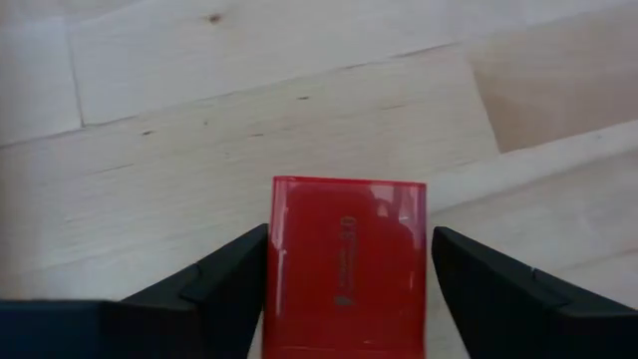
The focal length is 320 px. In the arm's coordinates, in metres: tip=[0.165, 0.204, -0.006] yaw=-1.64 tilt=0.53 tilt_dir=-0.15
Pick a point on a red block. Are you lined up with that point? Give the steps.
Red block: at (346, 295)
Going straight down, the gripper lands at: (351, 239)
Offset right in the image ≈ -0.005 m
Offset up in the image ≈ -0.015 m
Image right, in the arm's axes = (cos(yaw), sin(yaw)) = (cos(-1.64), sin(-1.64)) = (-0.069, -0.998)
Image up, in the arm's axes = (-sin(yaw), cos(yaw)) = (0.998, -0.069)
Move = offset right × image right + offset up × image up = -0.005 × (-0.069, -0.998) + (-0.015) × (0.998, -0.069) = (-0.015, 0.006) m
Goal = tip + move = (0.165, 0.204) + (-0.015, 0.006) = (0.150, 0.210) m
Length of the move = √((-0.015)² + 0.006²) = 0.016 m
Lined up (within 0.02 m)? 0.016 < 0.02, so yes
